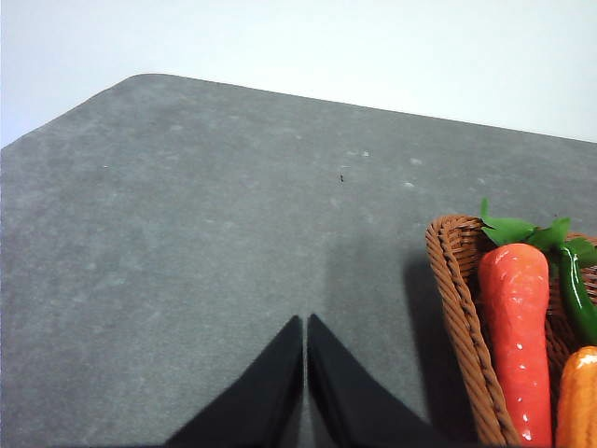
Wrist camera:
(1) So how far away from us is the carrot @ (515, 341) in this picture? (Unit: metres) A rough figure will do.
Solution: Approx. 0.24m
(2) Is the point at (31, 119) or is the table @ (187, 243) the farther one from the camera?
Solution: The point at (31, 119)
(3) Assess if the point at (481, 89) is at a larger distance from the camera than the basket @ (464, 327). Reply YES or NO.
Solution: YES
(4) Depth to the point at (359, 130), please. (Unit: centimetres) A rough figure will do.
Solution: Approx. 64cm
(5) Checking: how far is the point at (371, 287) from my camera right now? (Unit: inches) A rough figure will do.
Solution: Approx. 13in
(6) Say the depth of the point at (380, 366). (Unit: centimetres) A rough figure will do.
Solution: Approx. 27cm
